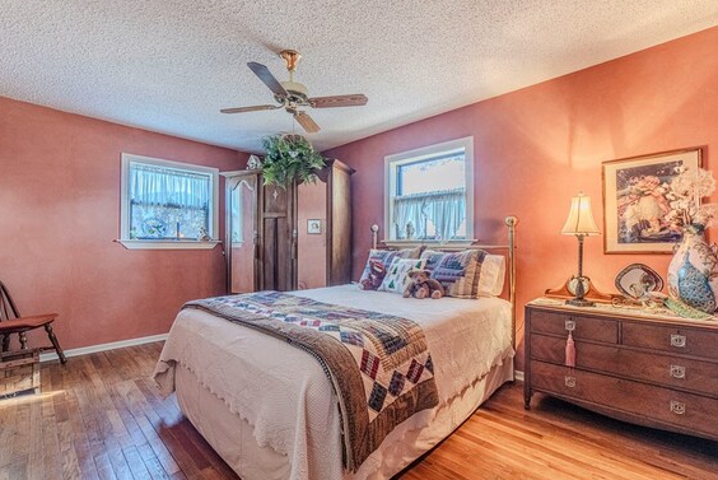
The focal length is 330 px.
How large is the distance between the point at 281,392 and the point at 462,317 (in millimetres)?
1227

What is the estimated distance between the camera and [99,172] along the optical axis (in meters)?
3.81

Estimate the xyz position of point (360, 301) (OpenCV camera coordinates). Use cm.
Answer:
(2, 46, 249)

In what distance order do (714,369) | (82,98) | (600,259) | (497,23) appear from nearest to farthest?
(714,369), (497,23), (600,259), (82,98)

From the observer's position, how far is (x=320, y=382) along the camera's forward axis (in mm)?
1265

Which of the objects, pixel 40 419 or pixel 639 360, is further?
pixel 40 419

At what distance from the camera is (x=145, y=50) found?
242 cm

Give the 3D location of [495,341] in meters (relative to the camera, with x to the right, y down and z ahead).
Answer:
(1.01, 0.75, 2.41)

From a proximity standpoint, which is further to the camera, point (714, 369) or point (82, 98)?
point (82, 98)

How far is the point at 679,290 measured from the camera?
1.90m

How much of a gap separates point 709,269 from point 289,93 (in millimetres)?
2743

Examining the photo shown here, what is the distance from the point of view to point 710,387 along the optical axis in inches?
66.2

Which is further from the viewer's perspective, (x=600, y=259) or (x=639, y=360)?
(x=600, y=259)

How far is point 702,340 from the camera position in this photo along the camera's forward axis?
171 cm

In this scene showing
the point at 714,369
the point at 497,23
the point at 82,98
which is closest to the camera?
the point at 714,369

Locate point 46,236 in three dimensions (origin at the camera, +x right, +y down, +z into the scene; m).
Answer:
(-3.19, -0.04, 3.50)

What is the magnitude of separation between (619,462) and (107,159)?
518 centimetres

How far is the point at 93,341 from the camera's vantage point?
3.74 metres

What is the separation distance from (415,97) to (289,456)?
2.97 m

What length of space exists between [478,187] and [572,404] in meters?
1.94

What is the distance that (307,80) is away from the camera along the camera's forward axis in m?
2.83

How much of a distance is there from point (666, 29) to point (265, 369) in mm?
3151

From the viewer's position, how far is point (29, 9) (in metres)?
2.03
